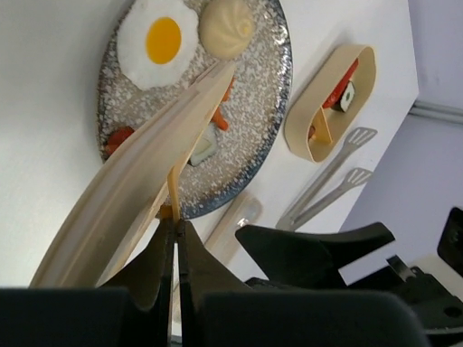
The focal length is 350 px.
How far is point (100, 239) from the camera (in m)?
0.114
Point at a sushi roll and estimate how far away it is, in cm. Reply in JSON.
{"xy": [343, 103], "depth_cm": 55.0}
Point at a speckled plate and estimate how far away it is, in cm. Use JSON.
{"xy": [255, 107], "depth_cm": 44.4}
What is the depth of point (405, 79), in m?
0.751
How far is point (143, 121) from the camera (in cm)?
34.3
